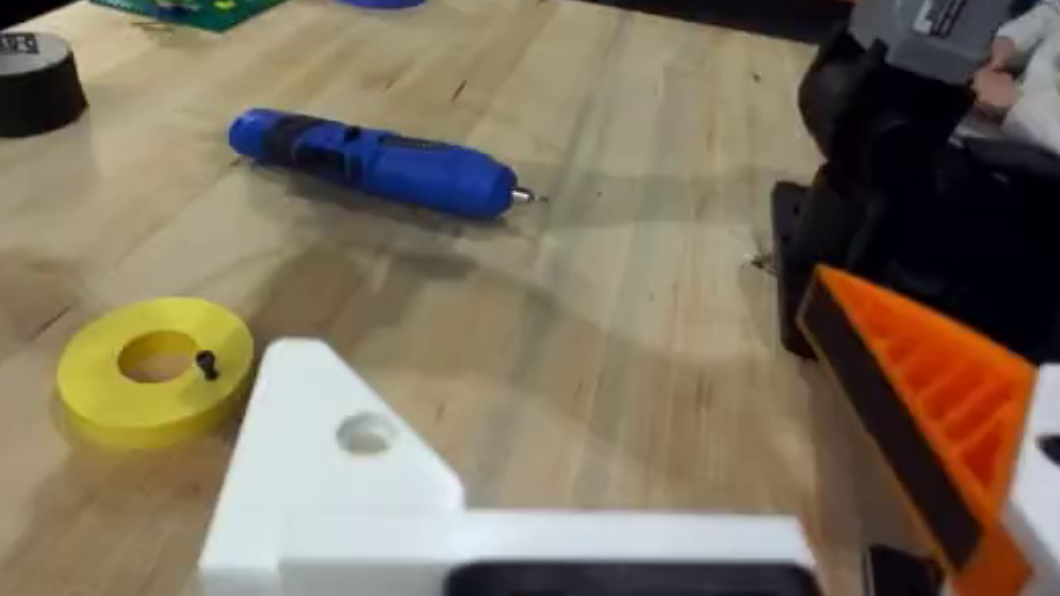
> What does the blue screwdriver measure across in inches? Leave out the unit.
2
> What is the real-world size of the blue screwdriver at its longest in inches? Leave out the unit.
8
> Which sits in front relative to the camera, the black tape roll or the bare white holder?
bare white holder
